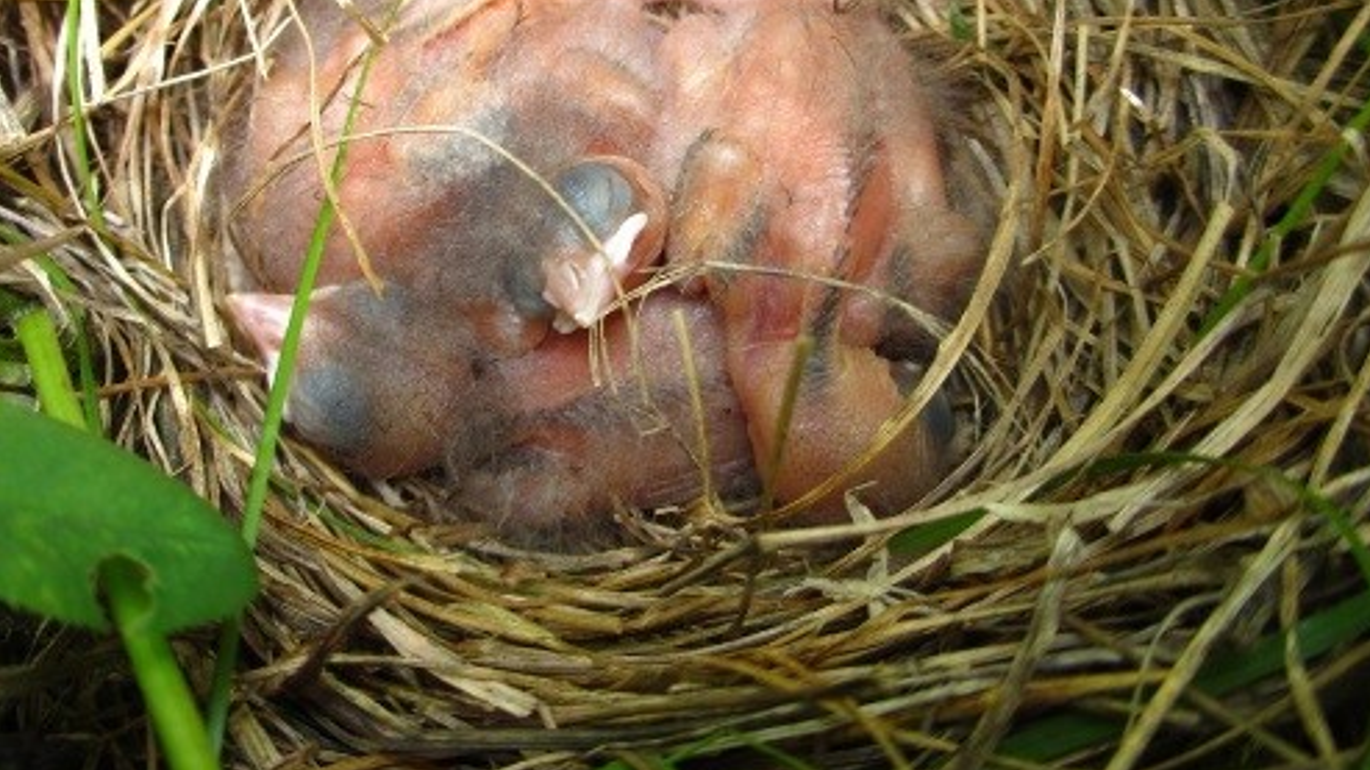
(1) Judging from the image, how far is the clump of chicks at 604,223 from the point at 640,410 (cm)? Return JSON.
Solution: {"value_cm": 1.7}
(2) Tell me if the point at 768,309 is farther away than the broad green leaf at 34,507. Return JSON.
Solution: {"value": true}
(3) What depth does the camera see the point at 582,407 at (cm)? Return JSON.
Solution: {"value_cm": 14.5}
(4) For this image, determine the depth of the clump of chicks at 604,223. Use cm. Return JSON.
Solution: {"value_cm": 13.6}
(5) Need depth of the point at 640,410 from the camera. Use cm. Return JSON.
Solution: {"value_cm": 14.3}
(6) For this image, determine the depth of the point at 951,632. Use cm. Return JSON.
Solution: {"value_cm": 12.2}
